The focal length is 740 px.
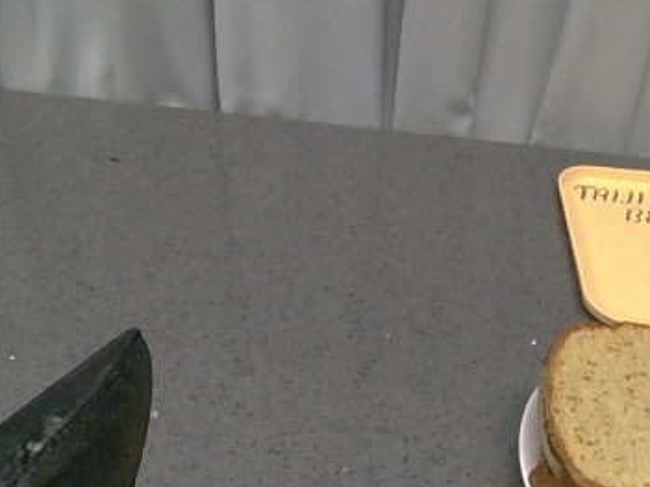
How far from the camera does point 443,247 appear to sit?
59.6 centimetres

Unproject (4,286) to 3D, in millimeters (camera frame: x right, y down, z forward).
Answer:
(-230, 30, 552)

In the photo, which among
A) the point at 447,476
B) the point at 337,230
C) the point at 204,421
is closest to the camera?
the point at 447,476

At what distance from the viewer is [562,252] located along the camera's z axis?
59.1 cm

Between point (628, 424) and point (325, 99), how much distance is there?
49.4 centimetres

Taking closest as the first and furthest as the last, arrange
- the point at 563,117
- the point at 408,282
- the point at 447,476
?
the point at 447,476 < the point at 408,282 < the point at 563,117

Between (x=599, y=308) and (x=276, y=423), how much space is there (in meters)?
0.243

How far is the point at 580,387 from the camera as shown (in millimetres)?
364

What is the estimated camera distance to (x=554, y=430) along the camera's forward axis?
13.71 inches

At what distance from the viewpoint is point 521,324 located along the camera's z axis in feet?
1.695

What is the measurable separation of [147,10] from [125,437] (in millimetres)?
720

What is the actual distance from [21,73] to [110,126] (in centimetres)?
15.1

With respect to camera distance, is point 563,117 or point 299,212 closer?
point 299,212

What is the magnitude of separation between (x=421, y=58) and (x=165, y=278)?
1.076 ft

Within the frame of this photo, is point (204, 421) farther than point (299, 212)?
No

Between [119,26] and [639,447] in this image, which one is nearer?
[639,447]

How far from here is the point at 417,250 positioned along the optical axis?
23.28 inches

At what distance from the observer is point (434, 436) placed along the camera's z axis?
0.435m

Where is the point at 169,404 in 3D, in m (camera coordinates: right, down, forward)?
(-0.093, 0.097, 0.457)

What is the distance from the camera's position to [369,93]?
0.746 metres

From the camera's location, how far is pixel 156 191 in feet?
2.172

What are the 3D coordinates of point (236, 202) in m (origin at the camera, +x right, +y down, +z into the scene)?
(-0.076, -0.035, 0.646)

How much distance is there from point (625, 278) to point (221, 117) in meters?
0.439
